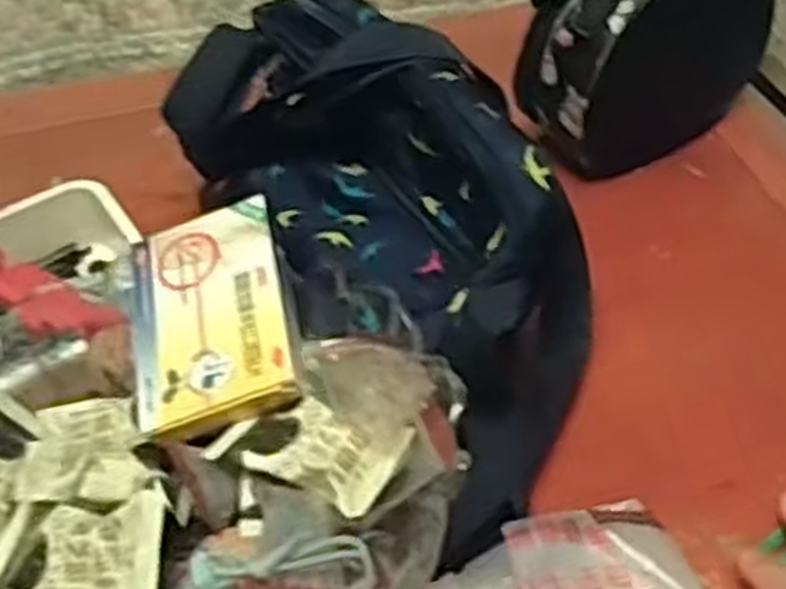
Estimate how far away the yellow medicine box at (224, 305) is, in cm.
45.0
